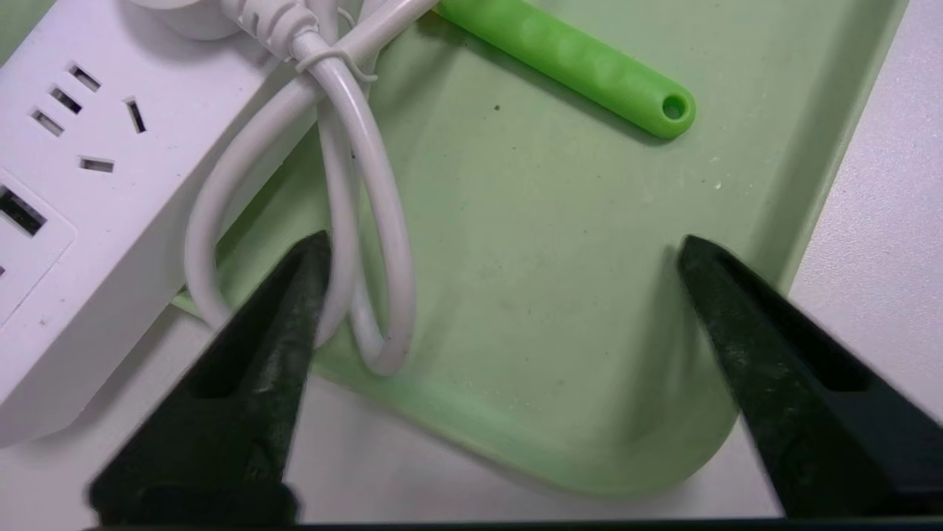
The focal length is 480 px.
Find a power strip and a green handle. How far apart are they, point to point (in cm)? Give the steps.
Power strip: at (129, 100), depth ≈ 11.2 cm
Green handle: at (580, 61), depth ≈ 12.8 cm
Gap across the image ≈ 11.3 cm
Depth gap = 12.8 - 11.2 = 1.6 cm
Distance = √(gap across the image² + depth gap²) = √(11.3² + 1.6²) = 11.4 cm
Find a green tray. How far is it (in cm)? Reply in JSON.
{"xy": [561, 377], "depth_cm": 12.9}
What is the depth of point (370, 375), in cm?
13.1
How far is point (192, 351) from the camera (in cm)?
14.5
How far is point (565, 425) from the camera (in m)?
0.13
